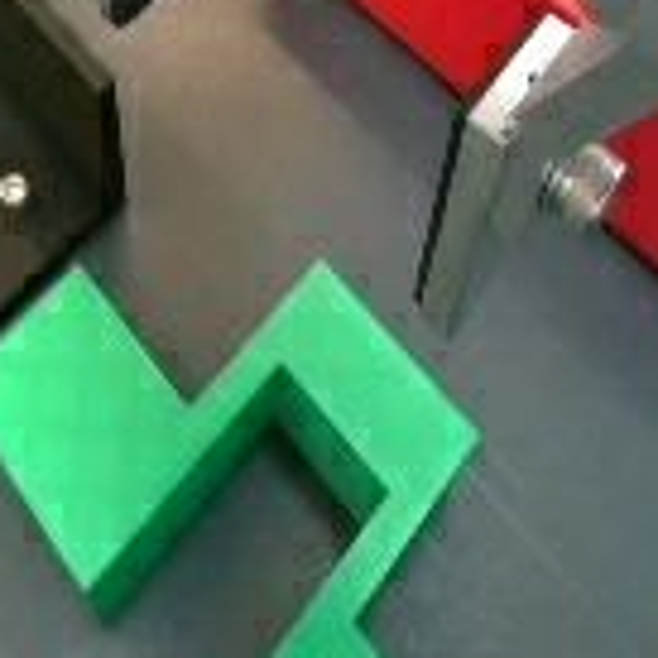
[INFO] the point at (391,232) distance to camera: 276 mm
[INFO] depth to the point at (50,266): 247 mm
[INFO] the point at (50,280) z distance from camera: 250 mm
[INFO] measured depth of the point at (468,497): 243 mm
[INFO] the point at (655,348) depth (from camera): 272 mm
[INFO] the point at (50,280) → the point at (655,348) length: 210 mm
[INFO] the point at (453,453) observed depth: 214 mm
